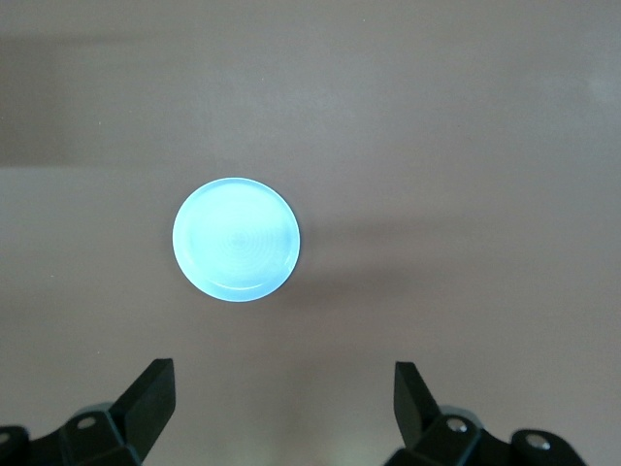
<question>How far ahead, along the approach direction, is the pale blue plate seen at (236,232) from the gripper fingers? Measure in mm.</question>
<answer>400 mm</answer>
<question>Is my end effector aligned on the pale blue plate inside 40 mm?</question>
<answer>no</answer>
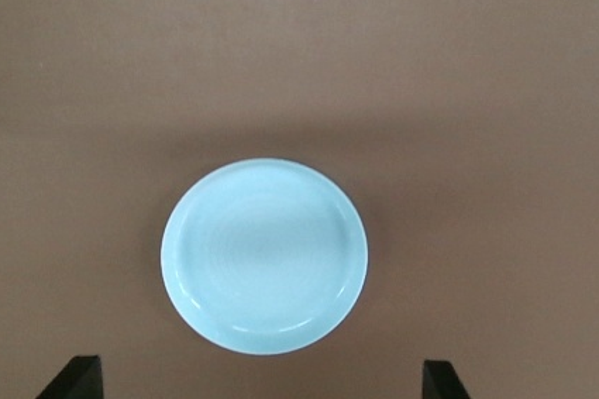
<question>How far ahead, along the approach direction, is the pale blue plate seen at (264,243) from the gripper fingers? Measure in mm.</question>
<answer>332 mm</answer>
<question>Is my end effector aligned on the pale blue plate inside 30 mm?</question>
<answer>no</answer>
